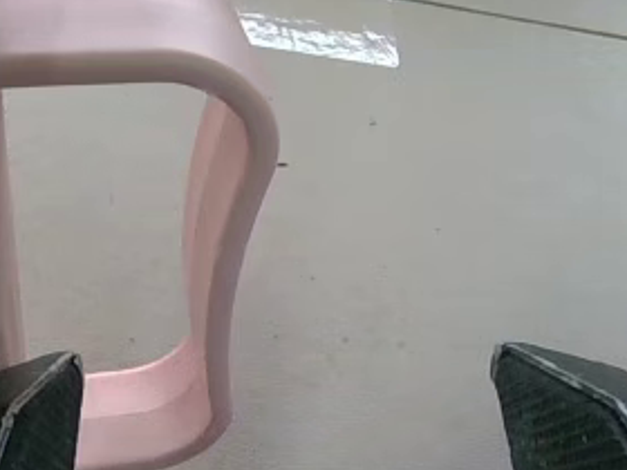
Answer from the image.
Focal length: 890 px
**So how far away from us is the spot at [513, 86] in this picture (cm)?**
About 22.4 centimeters.

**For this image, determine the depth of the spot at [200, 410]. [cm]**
I'd estimate 12.6 centimeters.

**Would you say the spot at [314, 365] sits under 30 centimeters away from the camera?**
Yep

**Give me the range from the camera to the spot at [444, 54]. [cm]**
About 22.8 centimeters from the camera.

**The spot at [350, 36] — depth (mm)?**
That's 227 millimeters.

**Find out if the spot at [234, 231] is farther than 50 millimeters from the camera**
Yep

